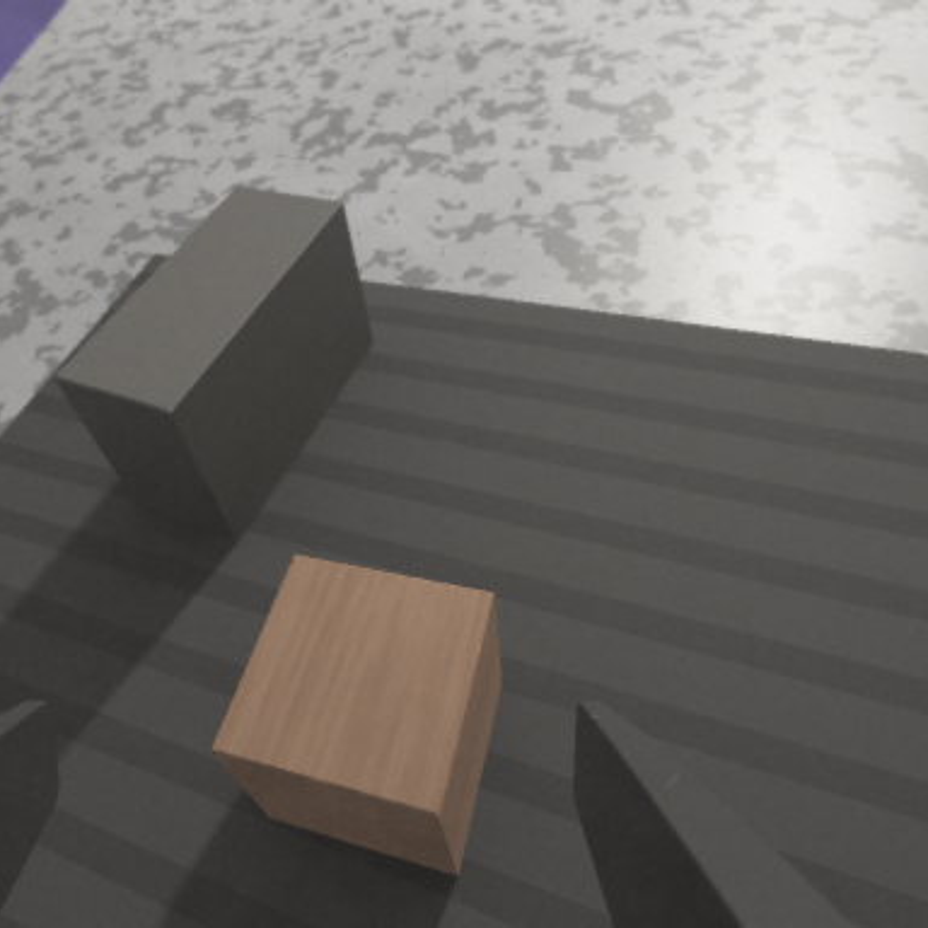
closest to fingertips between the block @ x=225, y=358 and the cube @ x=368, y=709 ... cube
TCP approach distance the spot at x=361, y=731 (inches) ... 0.6
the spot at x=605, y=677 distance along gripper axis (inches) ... 2.2
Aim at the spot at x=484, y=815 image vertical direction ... down
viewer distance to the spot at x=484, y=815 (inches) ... 6.4
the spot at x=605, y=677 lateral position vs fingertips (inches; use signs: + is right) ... 2.4
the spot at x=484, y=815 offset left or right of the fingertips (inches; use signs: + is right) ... 1.2
